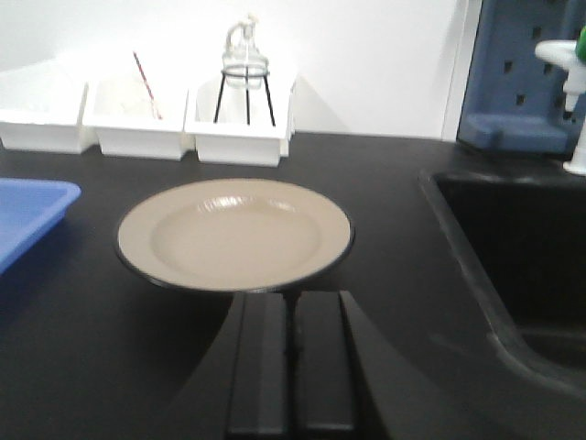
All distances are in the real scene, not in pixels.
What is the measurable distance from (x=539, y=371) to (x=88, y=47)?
87.6 cm

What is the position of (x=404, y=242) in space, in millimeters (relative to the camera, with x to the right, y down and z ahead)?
(127, 42, 512)

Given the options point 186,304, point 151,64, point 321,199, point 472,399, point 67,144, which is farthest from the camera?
point 151,64

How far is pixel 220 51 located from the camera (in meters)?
0.85

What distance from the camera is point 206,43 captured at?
84.2cm

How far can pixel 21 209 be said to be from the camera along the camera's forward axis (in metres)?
0.55

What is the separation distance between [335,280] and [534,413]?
192 mm

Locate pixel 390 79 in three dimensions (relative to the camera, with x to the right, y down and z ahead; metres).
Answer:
(0.185, -0.235, 0.849)

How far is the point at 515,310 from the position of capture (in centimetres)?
77.2

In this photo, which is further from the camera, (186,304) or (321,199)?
(321,199)

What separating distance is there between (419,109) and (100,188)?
0.58 metres

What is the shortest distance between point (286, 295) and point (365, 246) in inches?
5.46

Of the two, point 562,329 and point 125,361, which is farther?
point 562,329

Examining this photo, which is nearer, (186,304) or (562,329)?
(186,304)

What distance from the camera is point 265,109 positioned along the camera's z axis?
0.84 m

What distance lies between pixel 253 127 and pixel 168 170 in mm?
144

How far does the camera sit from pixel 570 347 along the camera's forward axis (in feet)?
2.47

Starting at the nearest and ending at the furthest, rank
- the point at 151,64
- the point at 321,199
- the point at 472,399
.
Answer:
1. the point at 472,399
2. the point at 321,199
3. the point at 151,64

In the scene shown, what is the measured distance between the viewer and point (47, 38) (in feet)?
2.81

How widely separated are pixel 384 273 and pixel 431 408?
1.284 ft

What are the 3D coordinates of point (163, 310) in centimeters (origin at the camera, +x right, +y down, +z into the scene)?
(-11.0, 9.1, 39.3)

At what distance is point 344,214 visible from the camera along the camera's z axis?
458 mm

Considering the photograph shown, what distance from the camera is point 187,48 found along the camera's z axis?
0.85 meters
